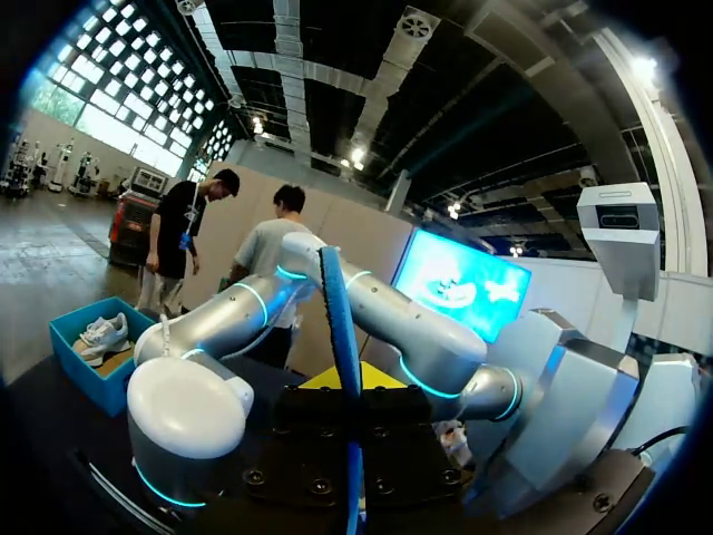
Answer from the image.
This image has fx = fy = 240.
Q1. Which is the far one, the spot at 516,370 or the spot at 521,226?
A1. the spot at 521,226

Q2. Can you tell how far the spot at 470,310 is from the camera? (Unit: feet)
A2. 5.5 feet

Q3. is the spot at 486,222 further away than 40 feet from cam
Yes or no?
A3. no

Q4. From where this photo was taken, how far away is the spot at 484,201? (Unit: feet)
A4. 18.5 feet

Q5. For the spot at 295,128 and the spot at 480,327, which is farther from the camera?
A5. the spot at 295,128

Q6. So how far is the spot at 480,327 from the spot at 295,128? (Unit: feet)
A6. 21.8 feet

